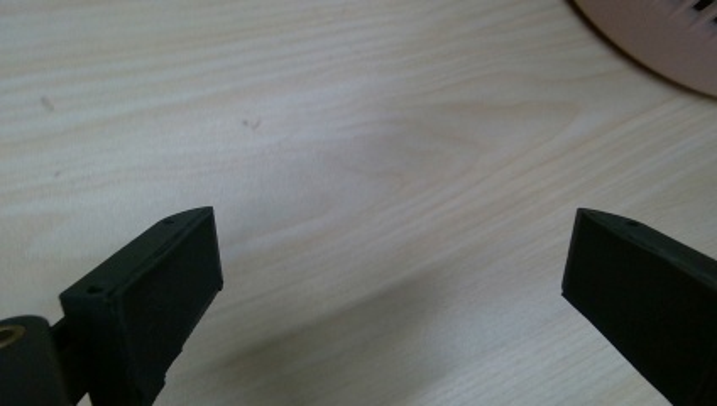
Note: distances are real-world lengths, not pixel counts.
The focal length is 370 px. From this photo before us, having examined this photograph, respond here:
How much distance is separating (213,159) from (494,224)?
0.362 feet

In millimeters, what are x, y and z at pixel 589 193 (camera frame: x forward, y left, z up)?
(157, -99, 4)

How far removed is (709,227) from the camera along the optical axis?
162 millimetres

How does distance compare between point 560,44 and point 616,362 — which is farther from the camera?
point 560,44

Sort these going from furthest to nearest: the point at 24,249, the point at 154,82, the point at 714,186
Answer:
the point at 714,186, the point at 154,82, the point at 24,249

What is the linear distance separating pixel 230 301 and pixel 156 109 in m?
0.08

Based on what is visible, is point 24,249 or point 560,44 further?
point 560,44

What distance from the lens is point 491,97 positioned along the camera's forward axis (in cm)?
16.4

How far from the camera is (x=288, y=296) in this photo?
0.12 metres

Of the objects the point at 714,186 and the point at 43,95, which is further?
the point at 714,186

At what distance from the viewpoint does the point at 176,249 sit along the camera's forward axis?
7.1cm

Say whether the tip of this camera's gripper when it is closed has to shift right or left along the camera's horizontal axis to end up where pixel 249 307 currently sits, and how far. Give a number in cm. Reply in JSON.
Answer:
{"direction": "left", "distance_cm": 4.6}

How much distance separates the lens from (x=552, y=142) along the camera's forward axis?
0.531 feet

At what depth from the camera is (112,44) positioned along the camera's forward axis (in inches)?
5.60

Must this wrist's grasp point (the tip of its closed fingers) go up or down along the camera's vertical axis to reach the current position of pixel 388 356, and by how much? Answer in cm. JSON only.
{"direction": "down", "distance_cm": 4.4}

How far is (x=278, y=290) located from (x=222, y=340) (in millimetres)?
23

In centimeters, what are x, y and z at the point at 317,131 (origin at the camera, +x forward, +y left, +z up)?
(14.5, 1.6, 2.9)

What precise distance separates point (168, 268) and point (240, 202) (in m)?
0.06

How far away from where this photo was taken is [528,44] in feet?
0.58

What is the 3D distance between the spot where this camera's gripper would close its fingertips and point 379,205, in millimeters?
27

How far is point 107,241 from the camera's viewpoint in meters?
0.12

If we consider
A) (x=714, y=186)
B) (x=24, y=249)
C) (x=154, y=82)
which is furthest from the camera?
(x=714, y=186)

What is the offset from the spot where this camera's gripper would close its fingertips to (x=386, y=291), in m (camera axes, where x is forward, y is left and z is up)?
(0.017, 0.000, -0.024)

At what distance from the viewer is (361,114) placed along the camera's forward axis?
5.94 inches

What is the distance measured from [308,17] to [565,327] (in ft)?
0.54

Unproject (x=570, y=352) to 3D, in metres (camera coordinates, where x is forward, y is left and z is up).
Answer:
(0.134, -0.078, -0.055)

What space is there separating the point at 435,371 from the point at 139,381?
0.09 metres
